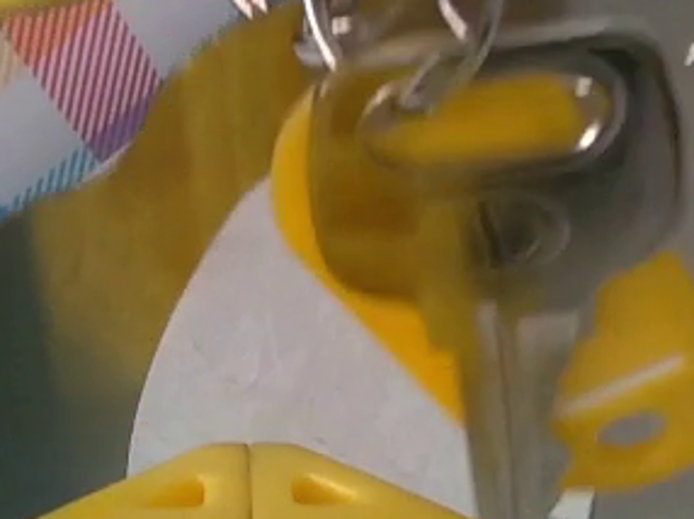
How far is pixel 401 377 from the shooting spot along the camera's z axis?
0.499 meters

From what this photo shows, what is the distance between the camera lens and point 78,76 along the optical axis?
2.484ft

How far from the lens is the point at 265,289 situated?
57.5 cm

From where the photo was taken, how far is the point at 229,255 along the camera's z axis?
608 mm

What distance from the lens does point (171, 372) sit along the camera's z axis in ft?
1.838

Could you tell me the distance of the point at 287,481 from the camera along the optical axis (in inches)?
3.35

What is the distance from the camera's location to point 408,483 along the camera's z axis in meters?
0.459

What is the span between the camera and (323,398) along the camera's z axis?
50.8 centimetres

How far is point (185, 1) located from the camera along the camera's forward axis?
0.782 m

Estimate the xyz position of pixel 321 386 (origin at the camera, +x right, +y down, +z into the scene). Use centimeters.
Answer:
(-1.5, 6.5, 51.3)
